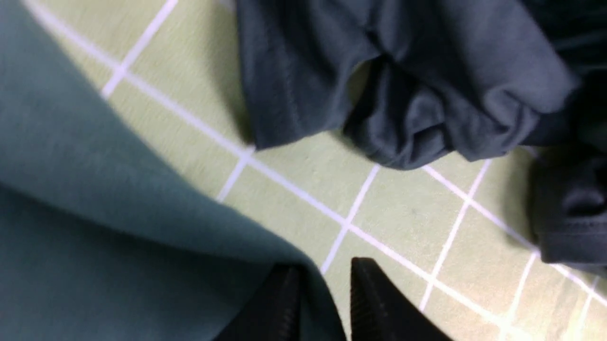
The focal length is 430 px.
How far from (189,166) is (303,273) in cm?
7.4

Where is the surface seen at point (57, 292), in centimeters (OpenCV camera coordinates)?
(-8.8, 3.9, 14.9)

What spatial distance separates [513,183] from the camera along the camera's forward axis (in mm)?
228

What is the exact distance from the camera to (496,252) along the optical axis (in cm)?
22.2

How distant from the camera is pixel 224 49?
0.17 metres

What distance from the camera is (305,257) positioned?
0.11 m

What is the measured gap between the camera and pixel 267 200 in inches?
6.82

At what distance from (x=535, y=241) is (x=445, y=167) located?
2.83 inches

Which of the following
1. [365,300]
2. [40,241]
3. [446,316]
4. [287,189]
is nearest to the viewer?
[365,300]

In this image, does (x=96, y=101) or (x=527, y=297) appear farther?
(x=527, y=297)

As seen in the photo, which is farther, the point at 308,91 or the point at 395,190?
the point at 395,190

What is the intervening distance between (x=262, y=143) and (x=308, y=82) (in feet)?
0.10

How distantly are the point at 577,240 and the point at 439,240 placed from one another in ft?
0.20

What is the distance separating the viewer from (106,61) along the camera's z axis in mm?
151

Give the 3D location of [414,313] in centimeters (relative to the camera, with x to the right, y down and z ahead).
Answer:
(2.0, 2.7, 8.5)

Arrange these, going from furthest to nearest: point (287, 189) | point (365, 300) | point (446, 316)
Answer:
point (446, 316)
point (287, 189)
point (365, 300)

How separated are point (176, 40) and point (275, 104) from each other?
0.04 metres

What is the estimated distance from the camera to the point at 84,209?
149mm

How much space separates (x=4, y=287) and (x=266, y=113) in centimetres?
10.6

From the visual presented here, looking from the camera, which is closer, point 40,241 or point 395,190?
point 40,241

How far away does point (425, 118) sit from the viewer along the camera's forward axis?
177mm

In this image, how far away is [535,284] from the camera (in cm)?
23.2

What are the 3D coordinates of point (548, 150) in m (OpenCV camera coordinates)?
(0.130, -0.015, 0.237)
